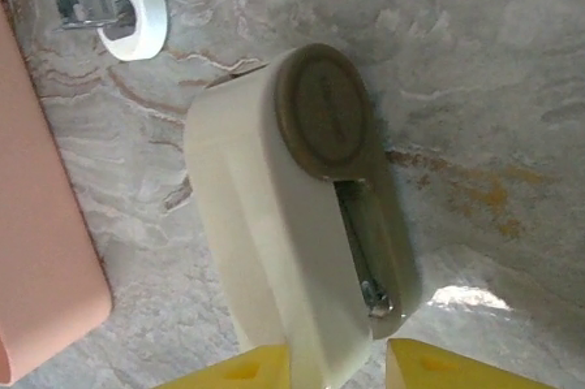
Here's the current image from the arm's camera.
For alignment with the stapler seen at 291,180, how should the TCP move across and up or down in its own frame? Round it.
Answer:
1 centimeter left, 3 centimeters up
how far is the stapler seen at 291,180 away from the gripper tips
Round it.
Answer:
4 centimeters
